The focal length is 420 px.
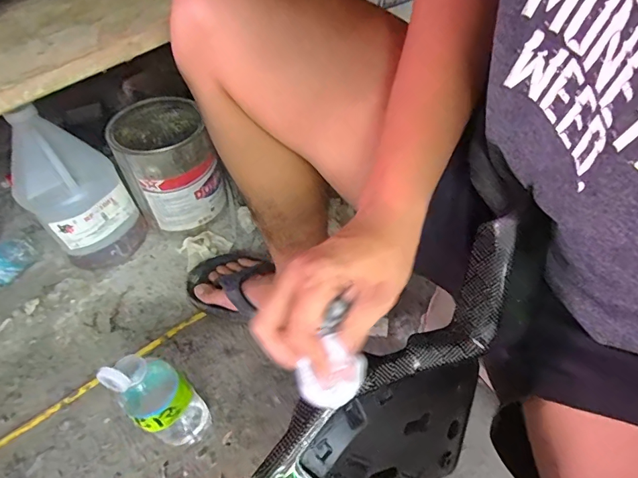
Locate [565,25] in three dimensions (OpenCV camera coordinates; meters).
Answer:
(0.127, -0.110, 0.213)

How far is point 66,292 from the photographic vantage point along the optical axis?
73.9 centimetres

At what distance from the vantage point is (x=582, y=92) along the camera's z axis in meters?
0.217

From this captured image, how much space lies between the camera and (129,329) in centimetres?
68.0

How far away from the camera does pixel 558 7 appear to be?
8.31 inches

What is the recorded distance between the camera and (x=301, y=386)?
26.9 cm

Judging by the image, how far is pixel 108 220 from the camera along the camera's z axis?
70.4 centimetres

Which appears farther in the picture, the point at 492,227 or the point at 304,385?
the point at 492,227

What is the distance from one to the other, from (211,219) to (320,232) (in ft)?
1.191

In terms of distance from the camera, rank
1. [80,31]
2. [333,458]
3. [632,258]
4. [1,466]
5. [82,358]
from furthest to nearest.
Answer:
[82,358], [1,466], [80,31], [333,458], [632,258]

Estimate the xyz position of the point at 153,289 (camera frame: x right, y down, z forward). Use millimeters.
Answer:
(-290, 88, 730)

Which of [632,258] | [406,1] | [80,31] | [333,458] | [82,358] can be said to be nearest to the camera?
[632,258]

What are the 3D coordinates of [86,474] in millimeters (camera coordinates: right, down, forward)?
(-304, 309, 545)

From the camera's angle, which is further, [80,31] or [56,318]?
[56,318]

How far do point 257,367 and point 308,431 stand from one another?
0.376 meters

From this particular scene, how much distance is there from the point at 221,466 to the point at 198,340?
19.0 cm

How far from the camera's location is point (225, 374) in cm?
62.4

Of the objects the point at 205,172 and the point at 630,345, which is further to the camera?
the point at 205,172

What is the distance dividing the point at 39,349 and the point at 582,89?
78.8 centimetres

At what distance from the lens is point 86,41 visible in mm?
382

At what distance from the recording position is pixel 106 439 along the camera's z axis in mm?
576

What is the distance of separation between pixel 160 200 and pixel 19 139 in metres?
0.213

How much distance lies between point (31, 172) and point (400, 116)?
1.905 feet
